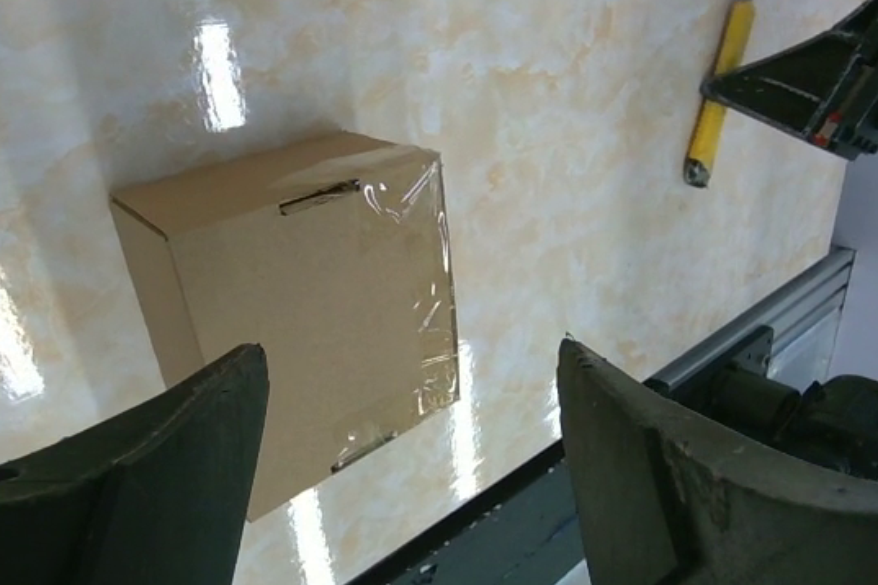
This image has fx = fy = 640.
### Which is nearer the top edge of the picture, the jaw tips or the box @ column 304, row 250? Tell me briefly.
The box @ column 304, row 250 is closer to the top edge than the jaw tips.

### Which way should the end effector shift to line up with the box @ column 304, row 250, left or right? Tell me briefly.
Left for the box.

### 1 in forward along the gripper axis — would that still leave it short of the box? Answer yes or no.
yes

